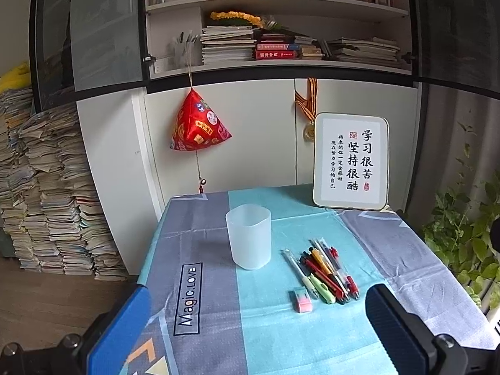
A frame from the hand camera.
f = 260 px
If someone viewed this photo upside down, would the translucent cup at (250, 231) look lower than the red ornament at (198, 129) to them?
No.
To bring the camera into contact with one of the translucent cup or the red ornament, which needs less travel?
The translucent cup.
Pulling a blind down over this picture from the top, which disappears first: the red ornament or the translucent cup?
The red ornament.
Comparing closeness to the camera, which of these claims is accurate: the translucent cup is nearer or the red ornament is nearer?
The translucent cup is nearer.
